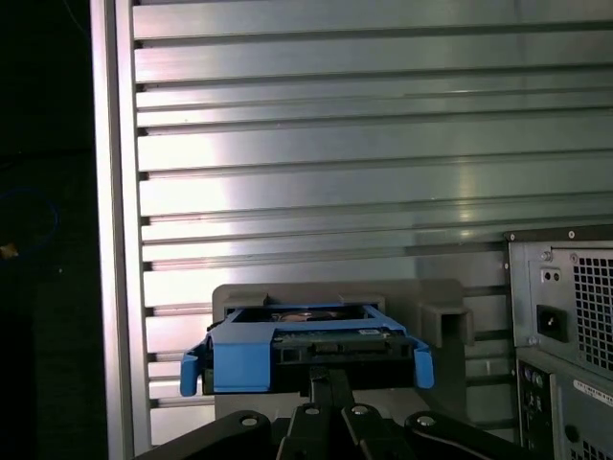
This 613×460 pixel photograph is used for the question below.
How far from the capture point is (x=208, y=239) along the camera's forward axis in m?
0.334

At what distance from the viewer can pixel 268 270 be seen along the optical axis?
333 mm

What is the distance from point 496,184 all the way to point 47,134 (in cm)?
125.1

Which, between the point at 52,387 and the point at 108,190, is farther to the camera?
the point at 52,387

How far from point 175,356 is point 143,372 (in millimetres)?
31

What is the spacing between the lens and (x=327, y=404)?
119 mm

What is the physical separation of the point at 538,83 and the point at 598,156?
87 mm

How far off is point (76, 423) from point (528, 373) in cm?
123.1

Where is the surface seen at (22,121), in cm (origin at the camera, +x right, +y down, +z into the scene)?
(-85.1, -34.0, 112.1)

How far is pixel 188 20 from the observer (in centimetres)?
33.9

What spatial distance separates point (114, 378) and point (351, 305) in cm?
21.6

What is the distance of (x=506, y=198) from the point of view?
341mm

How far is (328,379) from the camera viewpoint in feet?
0.478

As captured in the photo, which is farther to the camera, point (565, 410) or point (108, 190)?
point (108, 190)

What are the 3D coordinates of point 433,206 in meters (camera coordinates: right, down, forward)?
(0.113, -0.025, 0.339)

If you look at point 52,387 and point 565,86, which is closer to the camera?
point 565,86

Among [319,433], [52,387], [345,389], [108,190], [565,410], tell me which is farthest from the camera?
[52,387]

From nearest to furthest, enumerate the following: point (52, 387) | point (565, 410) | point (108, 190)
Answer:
point (565, 410) < point (108, 190) < point (52, 387)

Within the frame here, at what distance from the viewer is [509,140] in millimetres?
343

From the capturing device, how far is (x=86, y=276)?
1100mm

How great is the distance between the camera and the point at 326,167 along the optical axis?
0.338 meters

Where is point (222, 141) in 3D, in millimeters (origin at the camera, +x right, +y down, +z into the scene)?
(-75, -83, 336)

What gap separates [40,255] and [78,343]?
281 millimetres
